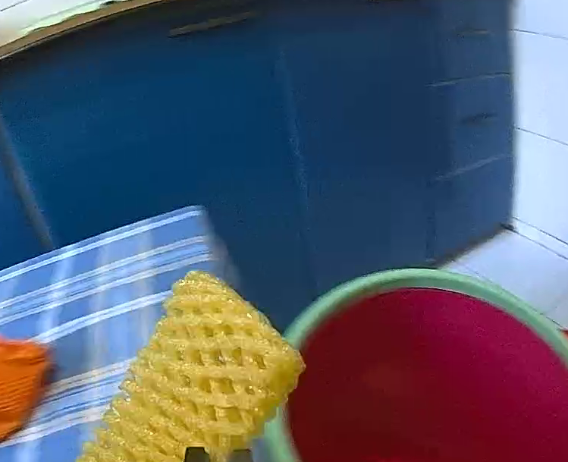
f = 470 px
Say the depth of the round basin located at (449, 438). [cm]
about 39.3 cm
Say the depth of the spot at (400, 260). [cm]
about 115.1 cm
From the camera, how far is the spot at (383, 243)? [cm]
about 109.4 cm
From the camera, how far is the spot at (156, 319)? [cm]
about 33.3 cm
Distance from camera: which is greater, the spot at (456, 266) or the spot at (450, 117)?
the spot at (456, 266)
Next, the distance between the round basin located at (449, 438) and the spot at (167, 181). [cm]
about 58.2 cm
